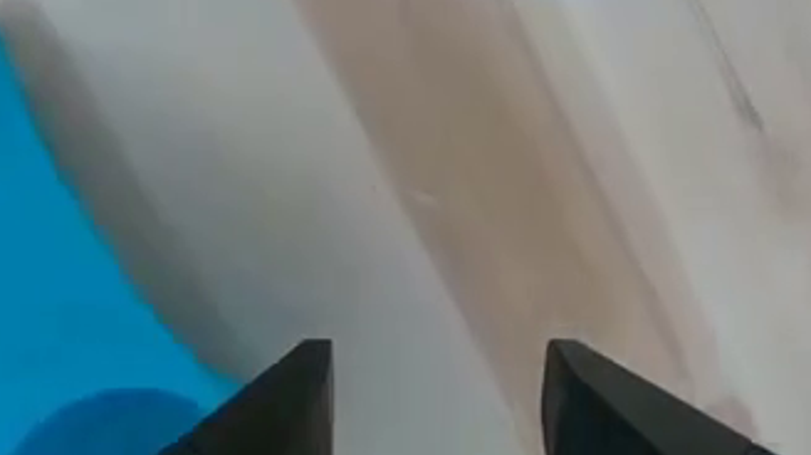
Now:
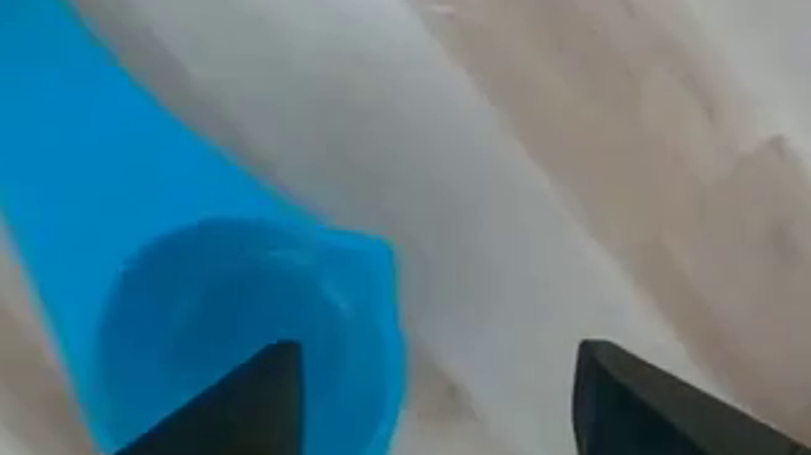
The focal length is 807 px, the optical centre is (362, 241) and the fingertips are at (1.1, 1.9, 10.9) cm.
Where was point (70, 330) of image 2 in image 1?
out of view
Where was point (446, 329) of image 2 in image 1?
out of view
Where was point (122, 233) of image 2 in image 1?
[46, 387]
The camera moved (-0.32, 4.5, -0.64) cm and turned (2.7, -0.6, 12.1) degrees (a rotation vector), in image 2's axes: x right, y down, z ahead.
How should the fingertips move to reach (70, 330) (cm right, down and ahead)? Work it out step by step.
In image 1: out of view, so can't triangulate
Estimated depth ≈ 15.2 cm
Right of the camera = (x - centre x) · depth / focal length = (70 - 362) · 15.2 / 807 = -5.5 cm
Down from the camera = (y - centre y) · depth / focal length = (330 - 241) · 15.2 / 807 = 1.7 cm
Offset = (right, down, depth) - fingertips = (-5.5, 1.7, 15.2) - (1.1, 1.9, 10.9) = (-6.6, -0.2, 4.3) cm
Between the fingers? no
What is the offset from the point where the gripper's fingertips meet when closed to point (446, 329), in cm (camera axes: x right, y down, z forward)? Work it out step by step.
In image 1: out of view, so can't triangulate
Estimated depth ≈ 18.2 cm
Right of the camera = (x - centre x) · depth / focal length = (446 - 362) · 18.2 / 807 = 1.9 cm
Down from the camera = (y - centre y) · depth / focal length = (329 - 241) · 18.2 / 807 = 2.0 cm
Offset = (right, down, depth) - fingertips = (1.9, 2.0, 18.2) - (1.1, 1.9, 10.9) = (0.8, 0.1, 7.3) cm
Between the fingers? no
